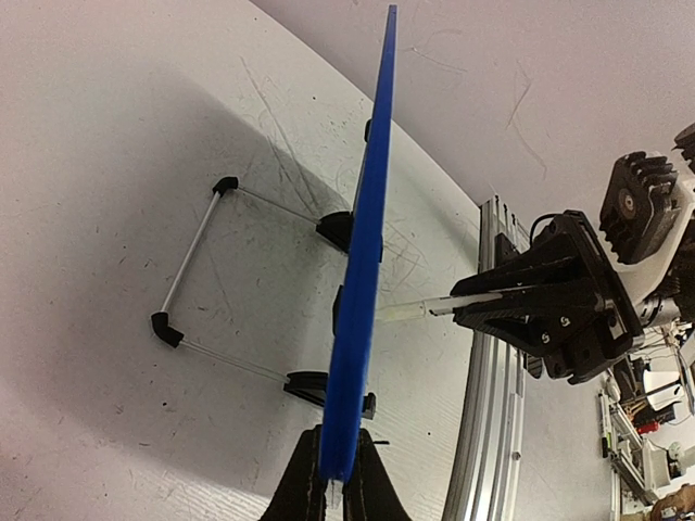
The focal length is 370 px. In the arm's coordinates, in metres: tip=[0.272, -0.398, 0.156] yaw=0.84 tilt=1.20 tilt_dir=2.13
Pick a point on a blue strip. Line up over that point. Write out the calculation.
Blue strip: pixel (351, 346)
Going straight down, the gripper lands at: (193, 462)
Gap right in the picture ≈ -0.027 m (measured in the arm's xy plane; from this camera angle, the point appears right of the landing spot)
Gap up in the picture ≈ 0.008 m
Picture right, in the arm's axes = (cos(yaw), sin(yaw)) = (cos(0.84), sin(0.84)) = (0.667, 0.745)
Picture up, in the arm's axes = (-sin(yaw), cos(yaw)) = (-0.745, 0.667)
Move = gap right · picture right + gap up · picture up = -0.027 · (0.667, 0.745) + 0.008 · (-0.745, 0.667) = (-0.024, -0.015) m
Goal = tip + move = (0.272, -0.398) + (-0.024, -0.015) = (0.248, -0.413) m
Length of the move = √((-0.024)² + (-0.015)²) = 0.028 m
Lined up already (within 0.02 m)? 0.028 ≥ 0.02, so no
